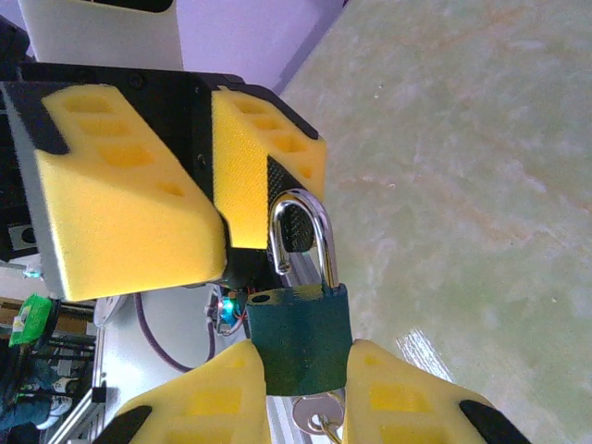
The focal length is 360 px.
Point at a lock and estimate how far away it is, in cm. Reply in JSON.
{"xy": [301, 328], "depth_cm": 8.2}
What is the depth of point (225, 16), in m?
0.552
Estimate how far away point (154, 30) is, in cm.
13.2
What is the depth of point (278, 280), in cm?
41.5
